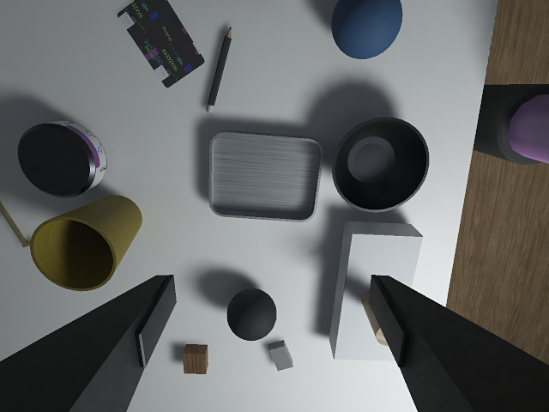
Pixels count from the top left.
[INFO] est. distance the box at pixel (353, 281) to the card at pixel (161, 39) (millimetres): 360
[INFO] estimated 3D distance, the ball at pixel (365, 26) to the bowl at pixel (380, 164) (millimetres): 159
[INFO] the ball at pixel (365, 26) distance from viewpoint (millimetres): 290
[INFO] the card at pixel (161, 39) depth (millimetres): 349
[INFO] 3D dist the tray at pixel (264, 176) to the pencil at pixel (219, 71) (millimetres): 129
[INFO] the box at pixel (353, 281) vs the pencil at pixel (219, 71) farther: box
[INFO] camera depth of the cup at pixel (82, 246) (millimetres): 383
